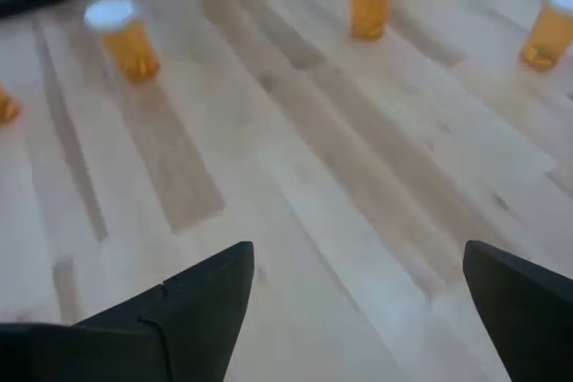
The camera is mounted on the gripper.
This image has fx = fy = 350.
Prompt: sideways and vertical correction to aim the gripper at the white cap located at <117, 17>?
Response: 20.5 centimetres left, 9.8 centimetres up.

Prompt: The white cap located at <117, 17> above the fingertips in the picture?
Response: Yes.

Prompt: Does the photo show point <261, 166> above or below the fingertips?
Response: Above.

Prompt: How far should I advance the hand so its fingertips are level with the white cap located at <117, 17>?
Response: About 25.6 centimetres.

